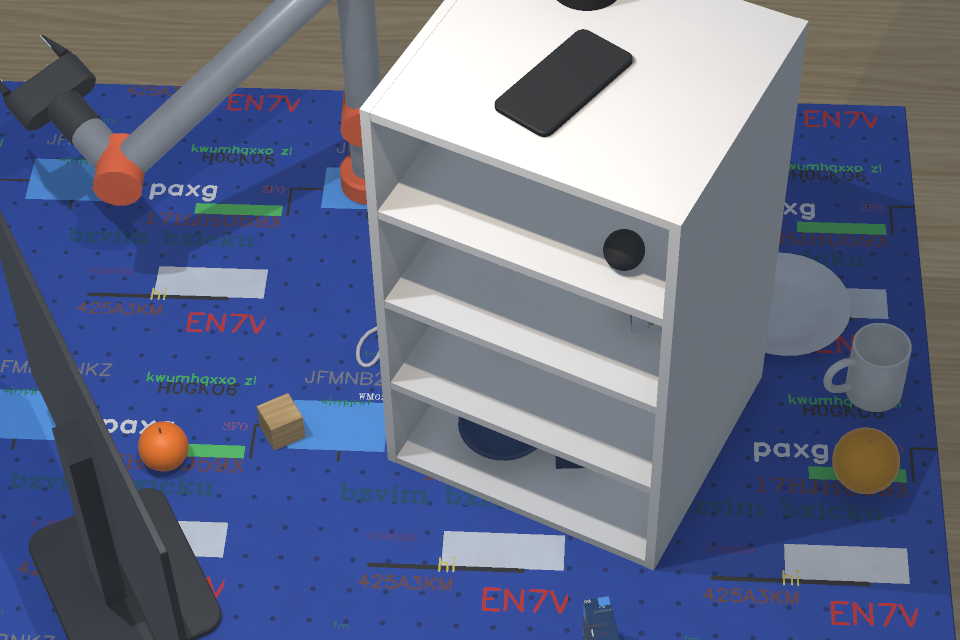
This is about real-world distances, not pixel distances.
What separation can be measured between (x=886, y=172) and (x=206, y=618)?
110.0cm

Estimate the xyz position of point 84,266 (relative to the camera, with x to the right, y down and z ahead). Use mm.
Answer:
(-513, -69, 2860)

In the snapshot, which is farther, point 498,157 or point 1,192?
point 1,192

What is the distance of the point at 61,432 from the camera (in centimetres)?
233.5

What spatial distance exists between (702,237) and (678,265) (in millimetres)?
63

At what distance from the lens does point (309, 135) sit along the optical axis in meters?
3.01

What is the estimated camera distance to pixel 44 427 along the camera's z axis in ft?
8.83

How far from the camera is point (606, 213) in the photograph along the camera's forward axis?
2301 mm

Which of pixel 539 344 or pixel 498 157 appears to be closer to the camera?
pixel 498 157

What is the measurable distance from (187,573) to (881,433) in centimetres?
82.4

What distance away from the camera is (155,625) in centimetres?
235.2

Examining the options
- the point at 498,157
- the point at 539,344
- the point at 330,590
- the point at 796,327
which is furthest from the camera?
the point at 796,327

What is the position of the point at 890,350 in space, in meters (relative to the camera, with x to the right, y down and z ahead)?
(0.501, 0.037, 2.692)

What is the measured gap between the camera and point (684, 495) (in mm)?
2552

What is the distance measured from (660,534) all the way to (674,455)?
125 millimetres

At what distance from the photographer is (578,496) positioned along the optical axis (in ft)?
8.53

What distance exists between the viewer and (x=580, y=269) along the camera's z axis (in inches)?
88.65
